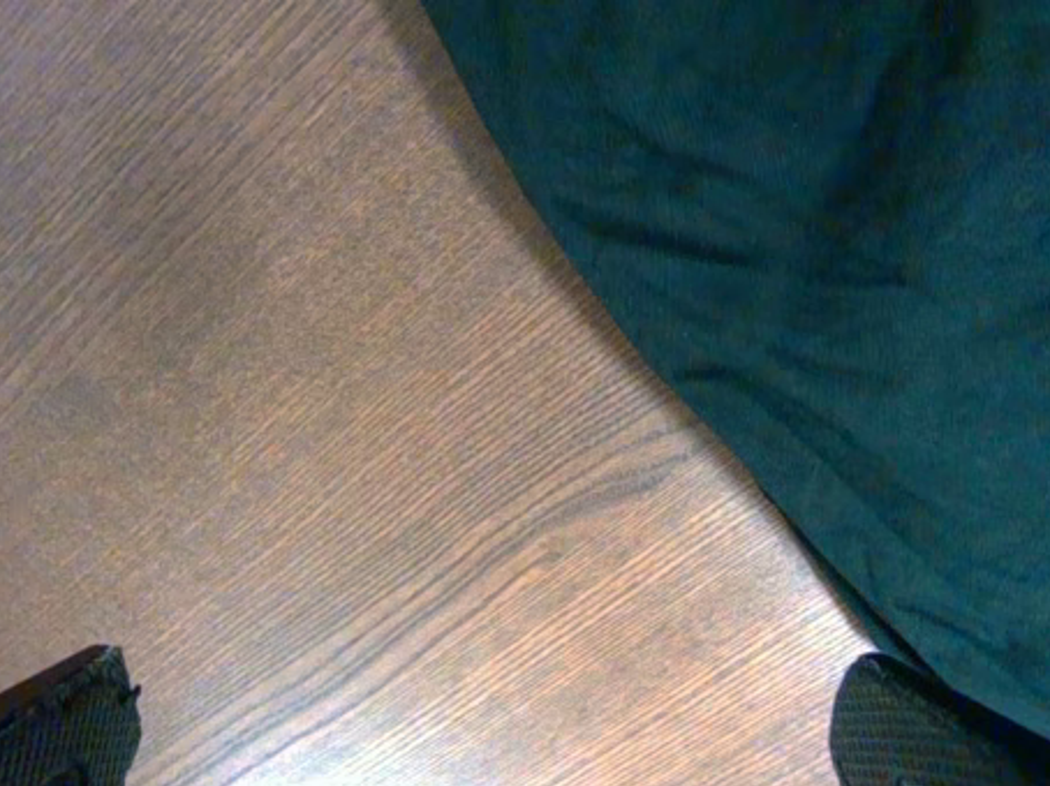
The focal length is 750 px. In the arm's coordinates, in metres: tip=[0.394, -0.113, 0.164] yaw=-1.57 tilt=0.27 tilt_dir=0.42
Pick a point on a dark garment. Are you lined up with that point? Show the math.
Dark garment: pixel (884, 197)
Where the gripper would land: (540, 423)
Gap right in the picture ≈ 0.107 m
Gap up in the picture ≈ 0.077 m
Picture right, in the arm's axes = (cos(yaw), sin(yaw)) = (cos(-1.57), sin(-1.57)) = (0.001, -1.000)
Picture up, in the arm's axes = (-sin(yaw), cos(yaw)) = (1.000, 0.001)
Move = gap right × picture right + gap up × picture up = 0.107 × (0.001, -1.000) + 0.077 × (1.000, 0.001) = (0.077, -0.107) m
New position = tip + move = (0.394, -0.113) + (0.077, -0.107) = (0.471, -0.220) m
Distance to move = √(0.077² + (-0.107)²) = 0.132 m
Lined up (within 0.02 m)? 0.132 ≥ 0.02, so no
